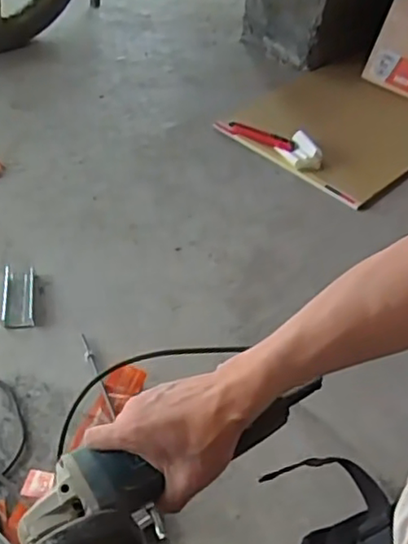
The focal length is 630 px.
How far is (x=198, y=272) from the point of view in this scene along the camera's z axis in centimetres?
109.2

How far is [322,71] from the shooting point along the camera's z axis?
62.76 inches

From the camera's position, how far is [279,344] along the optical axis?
20.10 inches

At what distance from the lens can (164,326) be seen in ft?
3.25

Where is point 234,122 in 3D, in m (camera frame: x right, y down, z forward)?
(0.062, -0.327, 1.394)

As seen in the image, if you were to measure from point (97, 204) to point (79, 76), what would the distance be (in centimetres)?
45.2

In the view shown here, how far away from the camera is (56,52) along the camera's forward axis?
153.7cm

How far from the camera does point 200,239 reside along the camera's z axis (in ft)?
3.77

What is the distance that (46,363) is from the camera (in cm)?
91.4

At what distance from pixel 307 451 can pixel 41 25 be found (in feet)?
4.17

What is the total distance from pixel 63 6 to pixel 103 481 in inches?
58.73

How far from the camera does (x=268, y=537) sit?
788 mm

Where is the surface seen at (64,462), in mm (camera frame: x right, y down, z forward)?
(-117, 159, 510)

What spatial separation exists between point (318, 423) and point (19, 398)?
41.9 cm

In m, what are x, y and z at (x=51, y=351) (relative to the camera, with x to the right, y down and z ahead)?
(-0.233, 0.121, 0.930)

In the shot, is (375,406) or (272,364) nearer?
(272,364)

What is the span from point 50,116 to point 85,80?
0.625ft

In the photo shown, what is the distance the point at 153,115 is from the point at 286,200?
0.39 m

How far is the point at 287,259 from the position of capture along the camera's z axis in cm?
112.6
